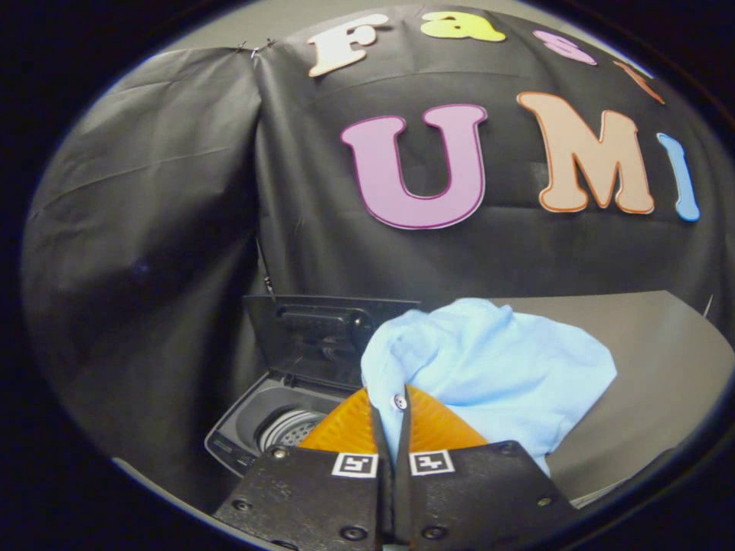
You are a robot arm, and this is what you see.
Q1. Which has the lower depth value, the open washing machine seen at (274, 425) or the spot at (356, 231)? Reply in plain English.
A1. That would be the open washing machine seen at (274, 425).

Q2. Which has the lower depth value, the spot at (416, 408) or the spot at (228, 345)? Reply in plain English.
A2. That would be the spot at (416, 408).

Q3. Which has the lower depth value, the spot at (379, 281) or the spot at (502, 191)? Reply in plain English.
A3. That would be the spot at (502, 191).

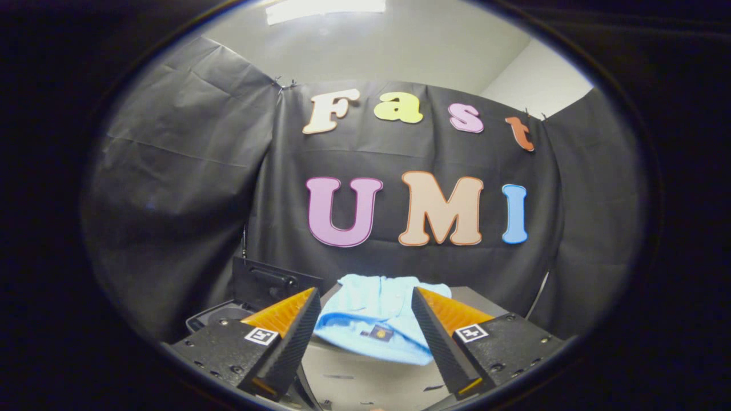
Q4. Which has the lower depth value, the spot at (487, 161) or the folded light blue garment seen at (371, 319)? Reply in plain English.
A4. That would be the folded light blue garment seen at (371, 319).

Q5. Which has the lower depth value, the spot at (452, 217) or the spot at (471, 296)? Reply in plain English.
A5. That would be the spot at (471, 296).

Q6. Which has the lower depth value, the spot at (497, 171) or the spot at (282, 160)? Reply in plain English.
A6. That would be the spot at (497, 171).

